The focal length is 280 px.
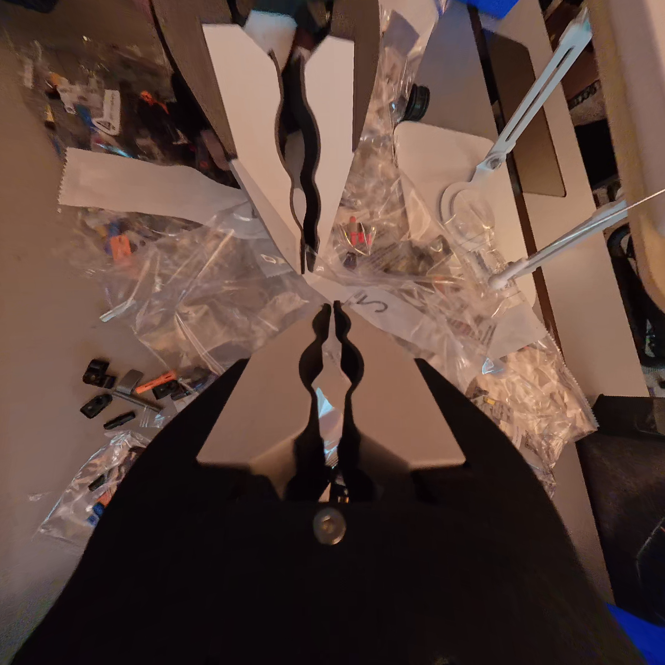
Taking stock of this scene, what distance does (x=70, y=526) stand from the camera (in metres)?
0.163

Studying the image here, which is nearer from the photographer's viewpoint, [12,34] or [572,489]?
[12,34]

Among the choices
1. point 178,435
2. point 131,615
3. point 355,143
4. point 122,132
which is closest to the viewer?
point 131,615

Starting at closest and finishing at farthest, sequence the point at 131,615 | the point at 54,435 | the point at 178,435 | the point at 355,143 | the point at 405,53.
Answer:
the point at 131,615 → the point at 178,435 → the point at 355,143 → the point at 54,435 → the point at 405,53

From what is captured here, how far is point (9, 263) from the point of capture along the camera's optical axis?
175 millimetres

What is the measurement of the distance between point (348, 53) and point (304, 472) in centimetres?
24.5

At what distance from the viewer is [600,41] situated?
0.171m

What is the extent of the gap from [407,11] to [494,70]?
0.720 ft

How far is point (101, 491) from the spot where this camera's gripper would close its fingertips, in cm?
18.2

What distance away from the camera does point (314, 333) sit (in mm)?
108

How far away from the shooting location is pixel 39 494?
0.531ft

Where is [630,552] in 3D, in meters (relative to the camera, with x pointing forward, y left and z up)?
(0.288, -0.308, -0.227)

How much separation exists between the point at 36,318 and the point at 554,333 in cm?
48.8

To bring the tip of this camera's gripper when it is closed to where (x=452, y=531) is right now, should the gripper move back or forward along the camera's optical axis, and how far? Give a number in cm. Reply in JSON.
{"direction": "back", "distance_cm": 10.4}

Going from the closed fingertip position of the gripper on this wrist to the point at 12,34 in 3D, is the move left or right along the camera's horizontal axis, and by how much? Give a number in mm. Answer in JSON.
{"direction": "left", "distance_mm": 225}

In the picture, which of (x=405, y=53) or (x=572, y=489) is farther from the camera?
(x=572, y=489)

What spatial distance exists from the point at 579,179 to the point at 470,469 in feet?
1.830

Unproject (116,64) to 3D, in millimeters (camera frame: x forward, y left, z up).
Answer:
(204, 158, 196)

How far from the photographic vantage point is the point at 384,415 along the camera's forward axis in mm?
75

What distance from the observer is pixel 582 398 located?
280 millimetres

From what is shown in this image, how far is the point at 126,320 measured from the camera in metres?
0.192

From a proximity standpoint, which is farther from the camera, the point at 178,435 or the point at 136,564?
the point at 178,435

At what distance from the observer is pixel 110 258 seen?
0.194 metres

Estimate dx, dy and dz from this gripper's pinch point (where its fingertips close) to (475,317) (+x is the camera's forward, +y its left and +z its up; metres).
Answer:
(0.125, -0.141, 0.000)

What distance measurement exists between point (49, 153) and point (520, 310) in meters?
0.406

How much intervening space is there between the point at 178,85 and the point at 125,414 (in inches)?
7.39

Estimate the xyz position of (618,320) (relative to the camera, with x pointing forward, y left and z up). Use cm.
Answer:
(39.4, -40.4, 1.7)
